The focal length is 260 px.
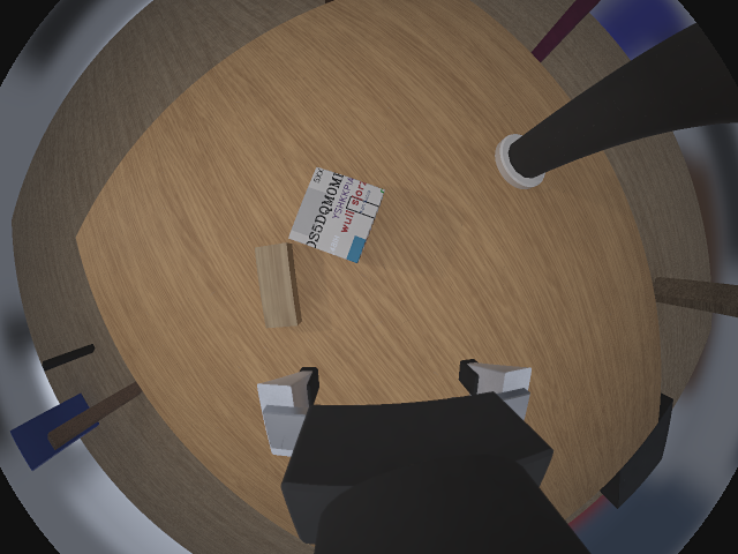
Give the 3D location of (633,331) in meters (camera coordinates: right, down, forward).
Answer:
(0.619, 0.128, 0.366)

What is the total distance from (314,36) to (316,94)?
15.2 cm

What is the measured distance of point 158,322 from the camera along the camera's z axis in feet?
1.134

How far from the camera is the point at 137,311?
1.127ft

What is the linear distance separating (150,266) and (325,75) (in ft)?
1.435

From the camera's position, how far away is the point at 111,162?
1191mm

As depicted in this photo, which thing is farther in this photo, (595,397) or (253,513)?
(253,513)

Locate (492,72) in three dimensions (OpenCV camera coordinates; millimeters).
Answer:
(225, -371, 325)

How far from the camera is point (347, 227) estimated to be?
0.280 metres

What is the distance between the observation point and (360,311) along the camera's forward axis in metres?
0.349

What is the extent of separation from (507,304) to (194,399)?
0.558 metres

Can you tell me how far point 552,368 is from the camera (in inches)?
14.30

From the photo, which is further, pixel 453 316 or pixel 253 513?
pixel 253 513

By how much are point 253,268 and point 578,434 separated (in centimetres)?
75.5

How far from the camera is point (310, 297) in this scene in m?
0.347

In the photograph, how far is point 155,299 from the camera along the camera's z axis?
0.343 metres
